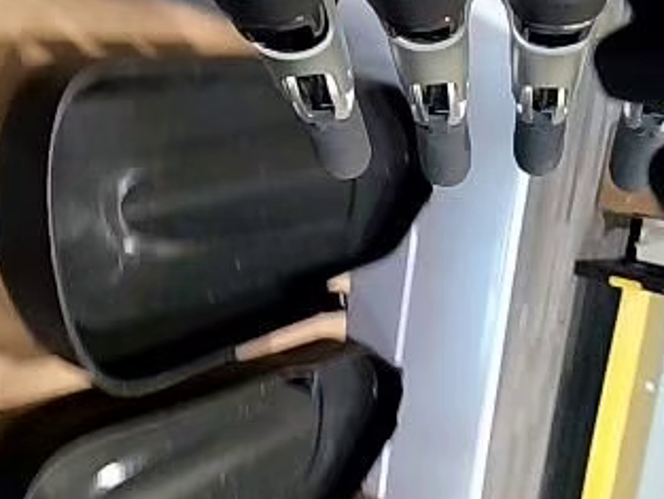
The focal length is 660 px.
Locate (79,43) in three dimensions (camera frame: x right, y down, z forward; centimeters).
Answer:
(-9.4, -7.9, 29.5)

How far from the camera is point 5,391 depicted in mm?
297

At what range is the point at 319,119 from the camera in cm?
16.2

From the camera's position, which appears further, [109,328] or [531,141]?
[109,328]

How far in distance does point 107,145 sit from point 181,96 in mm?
41

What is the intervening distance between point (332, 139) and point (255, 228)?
0.203 metres

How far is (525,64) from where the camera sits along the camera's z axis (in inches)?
5.88

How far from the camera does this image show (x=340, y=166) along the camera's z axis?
18.2 cm

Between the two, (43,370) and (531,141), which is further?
(43,370)

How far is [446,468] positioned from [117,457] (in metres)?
0.238

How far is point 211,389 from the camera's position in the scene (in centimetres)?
36.0

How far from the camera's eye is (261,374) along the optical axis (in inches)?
14.89

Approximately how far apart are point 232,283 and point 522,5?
10.20 inches

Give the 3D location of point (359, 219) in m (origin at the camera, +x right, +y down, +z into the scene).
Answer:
(0.018, -0.018, 0.413)

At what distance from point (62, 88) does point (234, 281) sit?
12.5 cm

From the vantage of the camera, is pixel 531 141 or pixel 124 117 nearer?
pixel 531 141

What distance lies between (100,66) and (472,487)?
0.345 meters

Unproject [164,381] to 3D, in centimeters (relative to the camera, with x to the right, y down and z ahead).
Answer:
(-7.5, 6.2, 32.8)

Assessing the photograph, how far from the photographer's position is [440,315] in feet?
1.537

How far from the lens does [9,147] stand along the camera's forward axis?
277 mm

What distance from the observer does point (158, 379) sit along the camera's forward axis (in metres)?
0.325
